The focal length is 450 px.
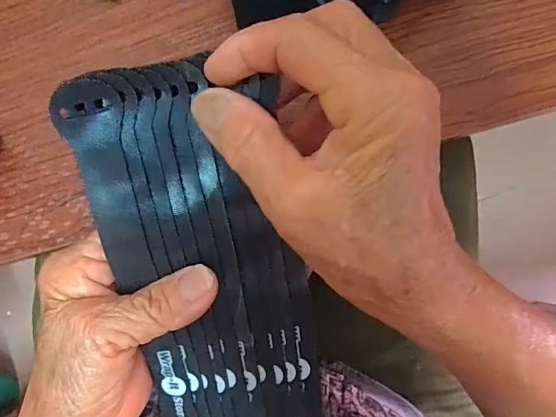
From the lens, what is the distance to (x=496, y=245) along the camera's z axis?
901mm

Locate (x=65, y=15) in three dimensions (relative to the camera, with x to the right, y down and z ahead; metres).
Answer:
(-0.135, -0.123, 0.273)

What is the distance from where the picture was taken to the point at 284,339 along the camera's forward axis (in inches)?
9.01

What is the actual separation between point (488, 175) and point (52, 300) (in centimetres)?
84.6

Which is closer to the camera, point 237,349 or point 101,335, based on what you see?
point 101,335

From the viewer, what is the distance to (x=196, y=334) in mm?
219

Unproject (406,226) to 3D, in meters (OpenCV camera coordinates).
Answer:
(0.041, 0.006, 0.155)

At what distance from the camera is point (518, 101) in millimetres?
276

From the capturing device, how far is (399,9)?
276mm

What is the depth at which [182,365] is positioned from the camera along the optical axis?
0.738 ft

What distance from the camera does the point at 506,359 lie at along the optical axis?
18.3 centimetres

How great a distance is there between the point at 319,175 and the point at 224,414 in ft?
0.510

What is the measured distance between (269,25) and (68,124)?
0.283ft

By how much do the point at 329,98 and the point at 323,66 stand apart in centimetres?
1.1

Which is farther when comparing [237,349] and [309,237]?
[237,349]

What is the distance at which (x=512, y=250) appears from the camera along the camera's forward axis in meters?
0.888

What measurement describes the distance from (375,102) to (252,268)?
0.102 m

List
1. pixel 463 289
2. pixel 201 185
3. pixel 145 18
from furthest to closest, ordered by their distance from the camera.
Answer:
pixel 145 18
pixel 201 185
pixel 463 289

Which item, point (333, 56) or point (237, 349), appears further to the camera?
point (237, 349)

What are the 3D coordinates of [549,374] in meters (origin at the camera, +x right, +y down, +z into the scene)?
(0.106, 0.066, 0.196)

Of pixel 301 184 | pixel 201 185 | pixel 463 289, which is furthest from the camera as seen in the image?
pixel 201 185

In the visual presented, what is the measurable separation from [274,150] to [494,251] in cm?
85.1

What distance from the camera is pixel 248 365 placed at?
22.9cm
